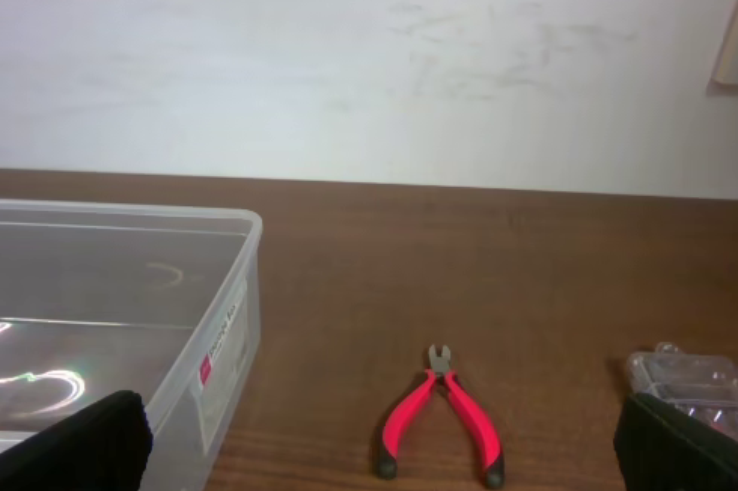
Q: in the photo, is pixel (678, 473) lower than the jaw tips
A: yes
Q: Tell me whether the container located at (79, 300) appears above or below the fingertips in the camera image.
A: above
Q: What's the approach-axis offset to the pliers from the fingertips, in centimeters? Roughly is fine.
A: approx. 19 cm
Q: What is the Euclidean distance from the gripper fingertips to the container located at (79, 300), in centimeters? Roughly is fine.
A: approx. 35 cm
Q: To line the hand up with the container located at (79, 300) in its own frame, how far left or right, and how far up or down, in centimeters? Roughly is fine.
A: left by 23 cm / down by 12 cm
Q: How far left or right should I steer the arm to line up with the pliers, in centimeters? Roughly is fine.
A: right by 4 cm
